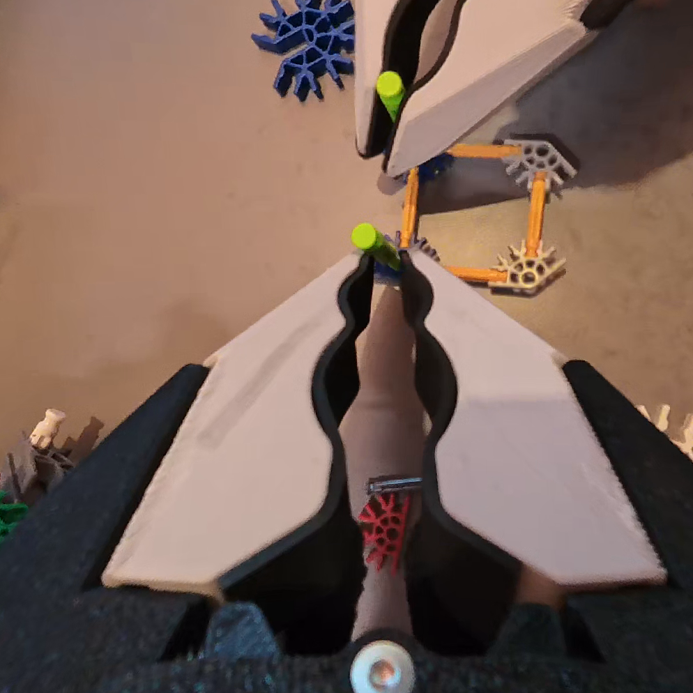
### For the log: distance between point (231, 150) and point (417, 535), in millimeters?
About 140 millimeters.

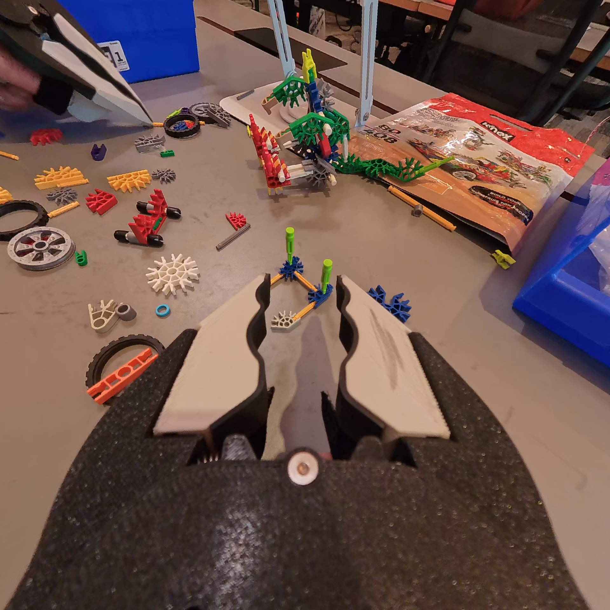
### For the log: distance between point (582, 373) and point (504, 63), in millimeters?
About 1346 millimeters.

